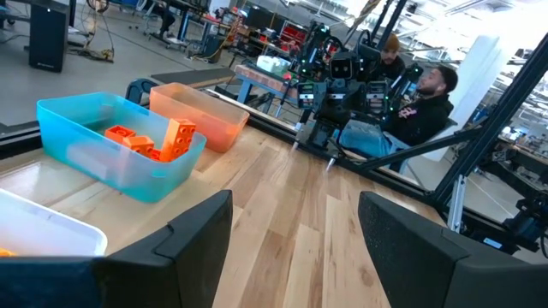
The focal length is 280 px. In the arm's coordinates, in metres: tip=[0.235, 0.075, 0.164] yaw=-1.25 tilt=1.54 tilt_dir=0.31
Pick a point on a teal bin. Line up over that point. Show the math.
Teal bin: at (124, 172)
Spot straight below the gripper: below the image
Gap right in the image ≈ -0.151 m
Gap up in the image ≈ 0.207 m
Image right, in the arm's axes = (cos(yaw), sin(yaw)) = (cos(-1.25), sin(-1.25)) = (0.315, -0.949)
Image up, in the arm's axes = (-sin(yaw), cos(yaw)) = (0.949, 0.315)
Move = gap right × image right + gap up × image up = -0.151 × (0.315, -0.949) + 0.207 × (0.949, 0.315) = (0.149, 0.209) m
Goal = tip + move = (0.235, 0.075) + (0.149, 0.209) = (0.384, 0.284) m
Distance to move = √(0.149² + 0.209²) = 0.257 m
Lined up before moving (within 0.02 m)? 0.257 ≥ 0.02, so no
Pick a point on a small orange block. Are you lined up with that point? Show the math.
Small orange block: at (139, 144)
Spot straight below the gripper: below the image
Gap right in the image ≈ -0.149 m
Gap up in the image ≈ 0.228 m
Image right, in the arm's axes = (cos(yaw), sin(yaw)) = (cos(-1.25), sin(-1.25)) = (0.315, -0.949)
Image up, in the arm's axes = (-sin(yaw), cos(yaw)) = (0.949, 0.315)
Move = gap right × image right + gap up × image up = -0.149 × (0.315, -0.949) + 0.228 × (0.949, 0.315) = (0.169, 0.213) m
Goal = tip + move = (0.235, 0.075) + (0.169, 0.213) = (0.404, 0.288) m
Distance to move = √(0.169² + 0.213²) = 0.272 m
Lined up (within 0.02 m)? 0.272 ≥ 0.02, so no
